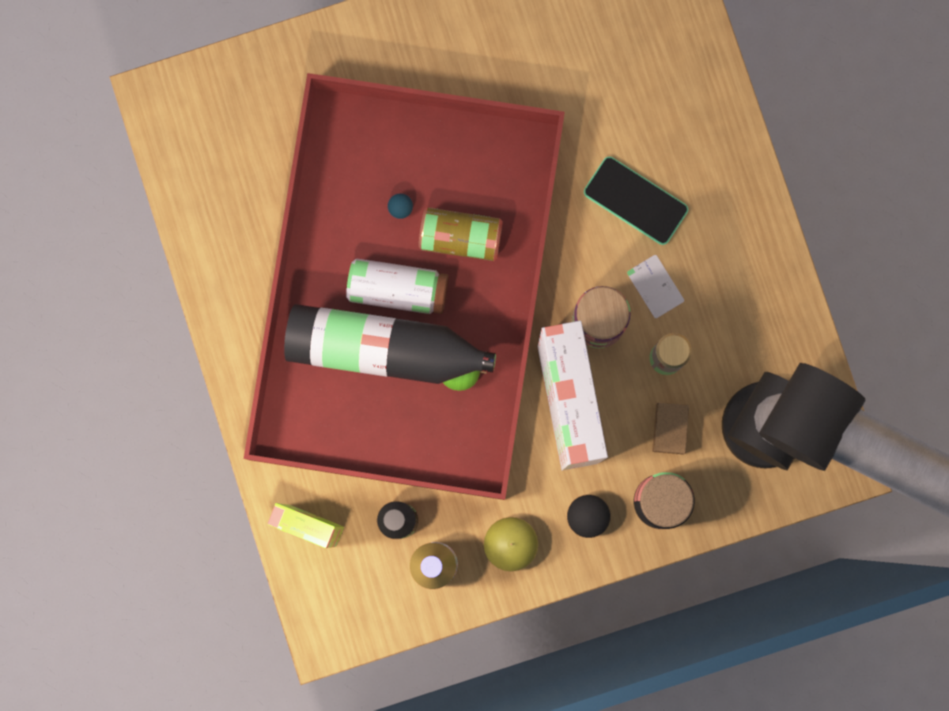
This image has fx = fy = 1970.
Question: Can you tell how far the bottle @ <397, 520> is from the camera?
Answer: 9.4 feet

Question: Can you tell how far the phone @ <636, 201> is from the camera?
Answer: 10.1 feet

Question: Can you tell how far the ball @ <400, 205> is from the camera?
Answer: 10.0 feet

Question: Can you tell how far pixel <247, 58> is from the camera?
Answer: 10.2 feet

Question: Can you tell how far pixel <526, 208> is from the camera?
Answer: 10.1 feet

Question: Can you tell how far pixel <357, 596> is from the camera?
Answer: 9.9 feet

